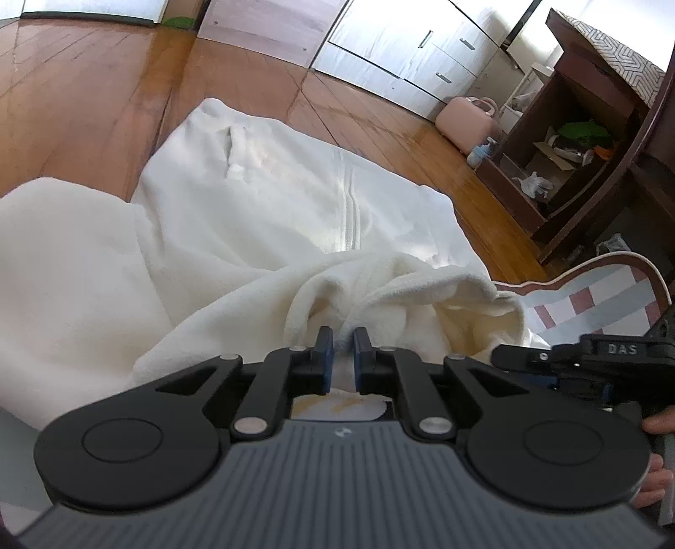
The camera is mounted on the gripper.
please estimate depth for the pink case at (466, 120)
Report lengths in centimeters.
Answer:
About 118.3 centimeters.
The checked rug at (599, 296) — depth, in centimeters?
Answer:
Maybe 59.6 centimeters.
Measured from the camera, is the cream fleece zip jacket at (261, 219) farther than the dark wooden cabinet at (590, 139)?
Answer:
no
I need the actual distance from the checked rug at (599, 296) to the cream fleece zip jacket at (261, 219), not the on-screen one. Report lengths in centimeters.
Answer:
Just about 80.5 centimeters.
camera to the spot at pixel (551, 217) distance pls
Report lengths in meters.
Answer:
Approximately 0.859 meters.
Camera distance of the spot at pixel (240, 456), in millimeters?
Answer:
Close to 54 millimeters.
